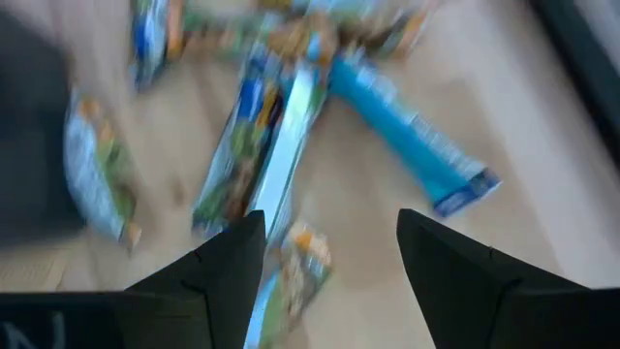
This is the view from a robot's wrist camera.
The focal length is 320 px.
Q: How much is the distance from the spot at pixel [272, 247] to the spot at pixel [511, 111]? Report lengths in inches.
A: Approximately 7.1 inches.
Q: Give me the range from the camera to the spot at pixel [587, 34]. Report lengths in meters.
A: Depth: 0.193 meters.
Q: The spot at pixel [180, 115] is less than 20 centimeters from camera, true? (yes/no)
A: No.
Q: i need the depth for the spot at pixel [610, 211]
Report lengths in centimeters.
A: It's roughly 18.8 centimeters from the lens.
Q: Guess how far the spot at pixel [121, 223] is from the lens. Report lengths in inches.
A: Maybe 8.3 inches.
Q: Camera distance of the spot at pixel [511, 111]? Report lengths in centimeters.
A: The camera is 20.6 centimeters from the spot at pixel [511, 111].
